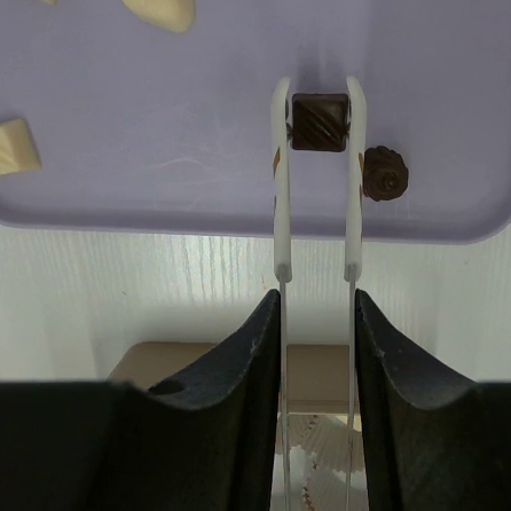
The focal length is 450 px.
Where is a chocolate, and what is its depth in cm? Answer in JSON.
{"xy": [385, 170], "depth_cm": 23.0}
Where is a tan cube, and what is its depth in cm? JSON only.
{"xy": [0, 149], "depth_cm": 22.5}
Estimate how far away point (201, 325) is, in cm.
27.7
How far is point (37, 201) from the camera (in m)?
0.25
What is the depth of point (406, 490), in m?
0.06
